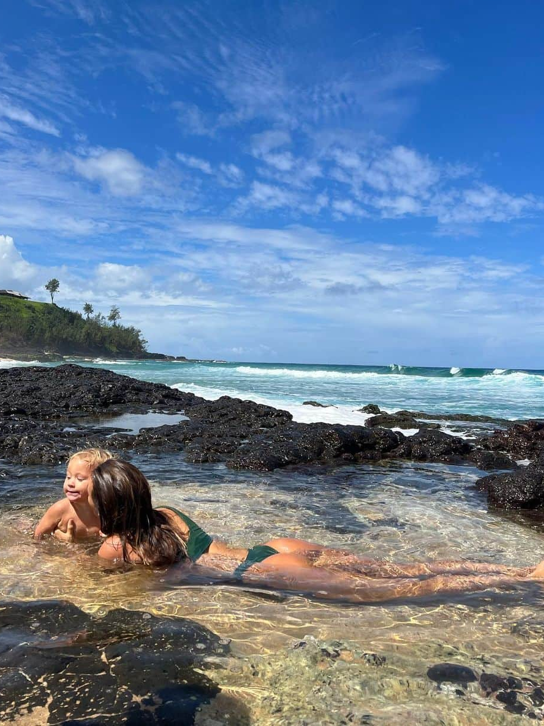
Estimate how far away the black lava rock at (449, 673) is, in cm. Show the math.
Edges: (427, 671), (477, 677)
Physical span: about 27.7 cm
Apparent span = sqrt((477 - 427)^2 + (677 - 671)^2) = 50 px
Focal length: about 560 px
Depth = focal length * physical span / apparent span = 560 * 27.7 / 50 = 310.2 cm
